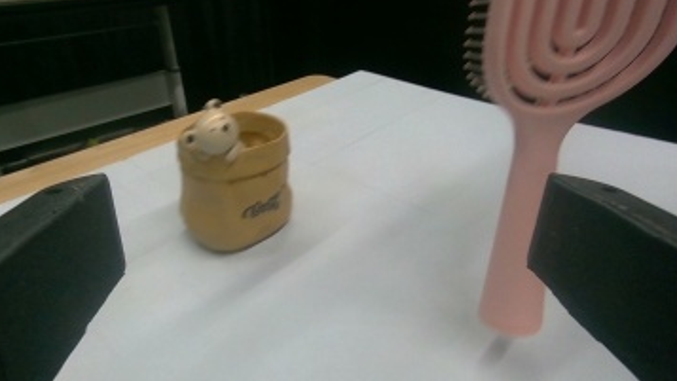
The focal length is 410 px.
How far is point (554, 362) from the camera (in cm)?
22.1
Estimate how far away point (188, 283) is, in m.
0.273
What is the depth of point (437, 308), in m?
0.254
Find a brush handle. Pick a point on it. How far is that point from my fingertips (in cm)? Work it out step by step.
Where the fingertips would meet: at (324, 197), depth ≈ 10.8 cm
Brush handle: at (512, 296), depth ≈ 19.4 cm
Ahead = object depth - fingertip depth = 19.4 - 10.8 = 8.6 cm
Right of the fingertips ≈ 9.3 cm
Down from the fingertips ≈ 4.3 cm
Total distance = √(ahead² + right² + down²) = √(8.6² + 9.3² + 4.3²) = 13.4 cm
